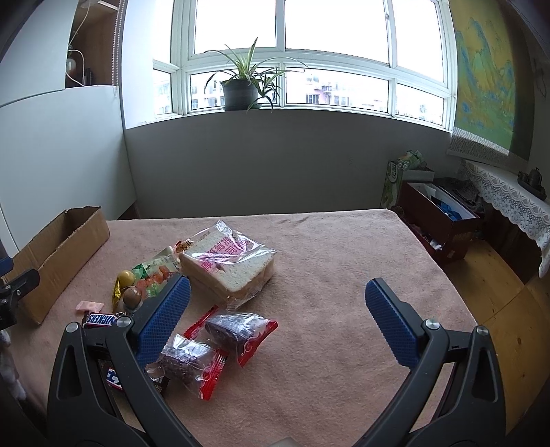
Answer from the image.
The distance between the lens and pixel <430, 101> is 128.6 cm.
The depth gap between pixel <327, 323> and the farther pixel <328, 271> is 7.0 cm.
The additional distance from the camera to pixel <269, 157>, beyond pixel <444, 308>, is 58.0 cm.
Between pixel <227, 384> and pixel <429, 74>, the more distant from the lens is pixel <429, 74>.
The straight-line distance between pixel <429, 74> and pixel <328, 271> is 204.1 cm.
